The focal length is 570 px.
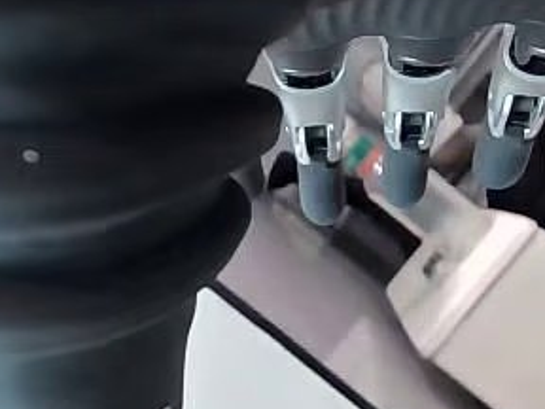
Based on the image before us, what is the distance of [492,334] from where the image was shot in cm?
54.3

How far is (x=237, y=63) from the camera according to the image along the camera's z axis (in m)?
0.060

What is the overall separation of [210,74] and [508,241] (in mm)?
554

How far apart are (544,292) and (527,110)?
0.446 m

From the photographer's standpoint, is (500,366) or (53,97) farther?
(500,366)

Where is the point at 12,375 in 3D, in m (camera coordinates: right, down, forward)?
(-0.028, 0.019, 0.064)

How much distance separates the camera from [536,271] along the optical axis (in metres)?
0.537

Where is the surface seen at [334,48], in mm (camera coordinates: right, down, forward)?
(14, -35, 133)

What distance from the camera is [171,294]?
65 millimetres

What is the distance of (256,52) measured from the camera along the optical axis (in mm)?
63

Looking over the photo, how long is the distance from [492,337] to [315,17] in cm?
52.0

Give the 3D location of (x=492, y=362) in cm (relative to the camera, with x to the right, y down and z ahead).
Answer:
(21.9, 15.7, 54.4)

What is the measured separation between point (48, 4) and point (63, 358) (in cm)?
3.7

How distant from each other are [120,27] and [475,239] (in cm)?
61.9

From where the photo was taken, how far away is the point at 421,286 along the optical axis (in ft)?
2.167

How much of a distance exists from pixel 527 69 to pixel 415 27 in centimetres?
5.2

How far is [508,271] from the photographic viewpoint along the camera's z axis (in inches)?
21.24

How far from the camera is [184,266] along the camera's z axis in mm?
66

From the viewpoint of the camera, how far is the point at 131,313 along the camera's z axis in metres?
0.063
